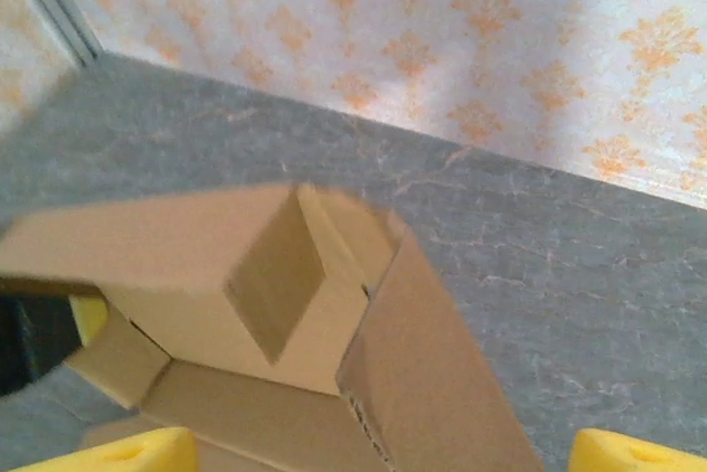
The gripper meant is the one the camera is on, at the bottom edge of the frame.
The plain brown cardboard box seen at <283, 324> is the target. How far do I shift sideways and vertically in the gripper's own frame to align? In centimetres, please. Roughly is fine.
3 centimetres left, then 2 centimetres down
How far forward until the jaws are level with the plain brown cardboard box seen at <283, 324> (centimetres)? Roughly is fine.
8 centimetres
